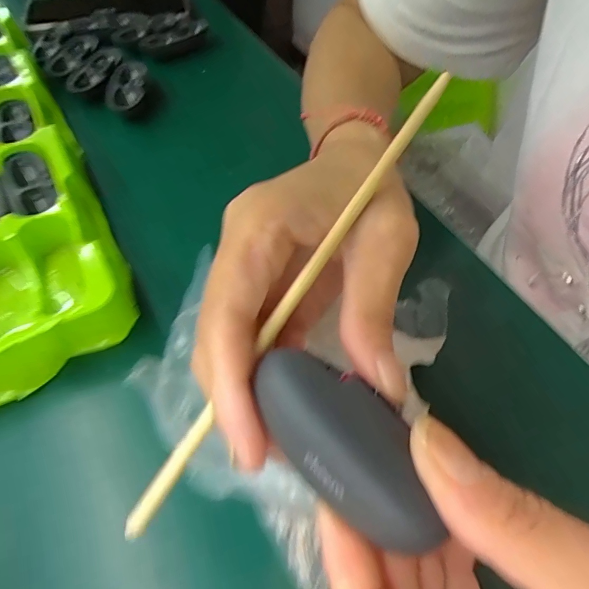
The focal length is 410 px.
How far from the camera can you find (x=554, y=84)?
0.204 metres

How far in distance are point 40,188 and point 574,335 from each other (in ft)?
1.106

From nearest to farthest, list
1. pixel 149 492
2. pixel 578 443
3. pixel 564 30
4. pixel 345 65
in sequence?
pixel 149 492
pixel 564 30
pixel 578 443
pixel 345 65

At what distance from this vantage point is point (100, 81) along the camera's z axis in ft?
1.090

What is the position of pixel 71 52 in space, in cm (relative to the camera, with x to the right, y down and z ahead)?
(-19.3, -21.0, 35.4)

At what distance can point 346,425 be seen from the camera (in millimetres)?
110

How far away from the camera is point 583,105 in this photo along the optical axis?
0.621 ft

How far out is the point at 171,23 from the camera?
39.0 cm

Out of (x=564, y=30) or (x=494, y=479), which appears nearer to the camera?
(x=494, y=479)

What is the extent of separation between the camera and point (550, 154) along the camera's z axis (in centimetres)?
20.9

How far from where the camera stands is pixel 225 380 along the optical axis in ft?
0.381

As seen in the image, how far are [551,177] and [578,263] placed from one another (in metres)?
0.048

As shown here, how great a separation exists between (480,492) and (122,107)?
0.343 metres

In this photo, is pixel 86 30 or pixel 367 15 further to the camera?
pixel 86 30

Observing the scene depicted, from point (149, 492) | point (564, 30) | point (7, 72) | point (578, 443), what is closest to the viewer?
point (149, 492)

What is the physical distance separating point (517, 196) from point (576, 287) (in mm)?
62

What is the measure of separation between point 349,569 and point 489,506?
1.47 inches

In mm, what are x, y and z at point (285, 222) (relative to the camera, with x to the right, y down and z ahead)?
(-3, -24, 136)

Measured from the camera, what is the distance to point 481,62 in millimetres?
284

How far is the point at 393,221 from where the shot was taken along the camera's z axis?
0.463 feet

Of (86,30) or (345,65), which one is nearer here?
(345,65)

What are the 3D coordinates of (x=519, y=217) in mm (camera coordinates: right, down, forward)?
(137, -47, 249)

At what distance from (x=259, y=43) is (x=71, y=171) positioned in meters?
0.258
